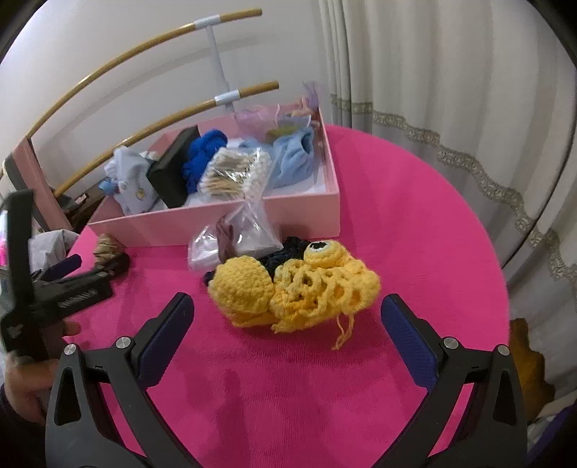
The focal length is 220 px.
Input: Find the depth of the spot at pixel (327, 106).
[1] 3003 mm
[2] 1961 mm
[3] 1280 mm
Output: 3
Input: camera distance: the spot at pixel (295, 296) less than the spot at pixel (356, 152)?
[1] Yes
[2] No
Output: 1
Input: What distance separates the spot at pixel (417, 138) from the camera?
[1] 209 mm
[2] 401 mm
[3] 1473 mm
[4] 768 mm
Output: 4
Input: Of the two, the spot at pixel (255, 332) and the spot at pixel (433, 152), which is closest to the camera?
[1] the spot at pixel (433, 152)
[2] the spot at pixel (255, 332)
Output: 2
Input: How far are the spot at pixel (417, 138) and the spot at pixel (327, 106) from each other?
[1] 727 mm
[2] 514 mm
Output: 1
Input: How far does the spot at pixel (371, 329) lie from the point of view of this shot?
[1] 114 mm
[2] 66 mm
[3] 196 mm
Output: 1
Input: So how far is the spot at pixel (371, 329) from the spot at pixel (356, 152)?
[1] 198 mm
[2] 122 mm
[3] 322 mm
[4] 523 mm
Output: 1
